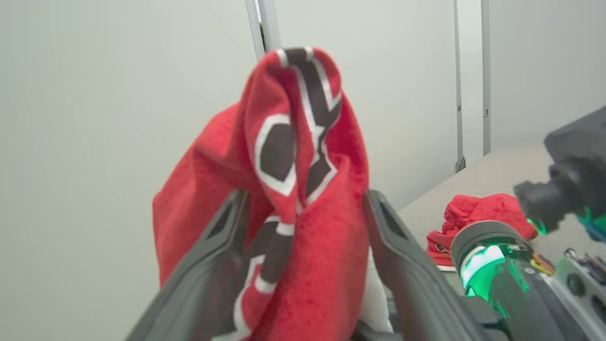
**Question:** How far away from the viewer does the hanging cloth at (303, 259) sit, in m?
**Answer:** Maybe 0.096 metres.

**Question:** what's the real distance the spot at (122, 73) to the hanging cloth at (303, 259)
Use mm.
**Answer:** roughly 579 millimetres

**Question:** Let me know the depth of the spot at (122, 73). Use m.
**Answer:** Depth: 0.534 metres.

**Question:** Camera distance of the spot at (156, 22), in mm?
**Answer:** Maybe 560 millimetres.

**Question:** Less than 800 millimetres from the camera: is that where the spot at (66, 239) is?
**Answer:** yes

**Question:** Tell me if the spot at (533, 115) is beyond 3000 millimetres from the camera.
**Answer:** no

